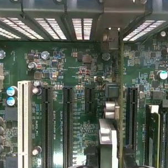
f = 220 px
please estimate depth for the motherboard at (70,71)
21.5cm
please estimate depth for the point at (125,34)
16.8cm
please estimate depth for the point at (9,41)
21.4cm
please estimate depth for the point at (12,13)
11.1cm
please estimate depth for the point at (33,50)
21.4cm
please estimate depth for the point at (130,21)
12.5cm
